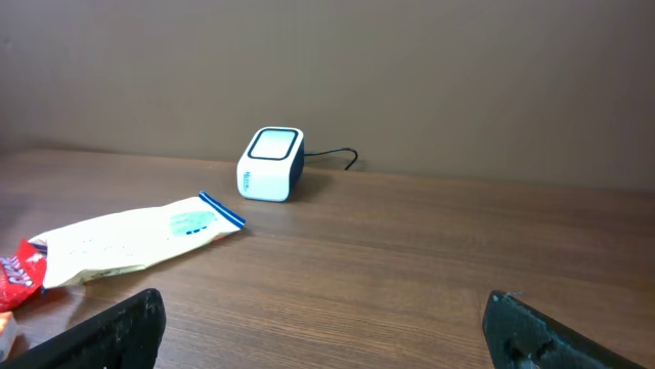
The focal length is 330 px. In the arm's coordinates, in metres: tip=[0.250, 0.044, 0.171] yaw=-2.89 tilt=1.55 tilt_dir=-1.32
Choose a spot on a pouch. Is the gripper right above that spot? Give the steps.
Pouch: at (134, 241)
Spot straight below the gripper: below the picture
Gap right in the picture ≈ -0.230 m
Gap up in the picture ≈ 0.251 m
Picture right, in the arm's axes = (cos(yaw), sin(yaw)) = (cos(-2.89), sin(-2.89)) = (-0.969, -0.249)
Picture up, in the arm's axes = (-sin(yaw), cos(yaw)) = (0.249, -0.969)
Move = gap right × picture right + gap up × picture up = -0.230 × (-0.969, -0.249) + 0.251 × (0.249, -0.969) = (0.285, -0.186) m
Target = tip + move = (0.250, 0.044) + (0.285, -0.186) = (0.535, -0.142) m
Length of the move = √(0.285² + (-0.186)²) = 0.340 m
Lined up (within 0.02 m)? 0.340 ≥ 0.02, so no
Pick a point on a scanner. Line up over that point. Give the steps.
Scanner: at (272, 163)
Spot straight below the gripper: below the picture
Gap right in the picture ≈ -0.086 m
Gap up in the picture ≈ 0.408 m
Picture right, in the arm's axes = (cos(yaw), sin(yaw)) = (cos(-2.89), sin(-2.89)) = (-0.969, -0.249)
Picture up, in the arm's axes = (-sin(yaw), cos(yaw)) = (0.249, -0.969)
Move = gap right × picture right + gap up × picture up = -0.086 × (-0.969, -0.249) + 0.408 × (0.249, -0.969) = (0.185, -0.374) m
Target = tip + move = (0.250, 0.044) + (0.185, -0.374) = (0.435, -0.330) m
Length of the move = √(0.185² + (-0.374)²) = 0.417 m
Lined up before the move (within 0.02 m)? 0.417 ≥ 0.02, so no
